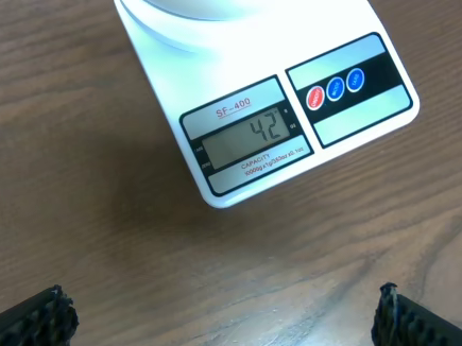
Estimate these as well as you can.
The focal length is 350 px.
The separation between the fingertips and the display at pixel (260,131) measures 0.138 m.
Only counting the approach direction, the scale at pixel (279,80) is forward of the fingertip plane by 0.154 m.
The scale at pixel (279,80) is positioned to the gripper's right.
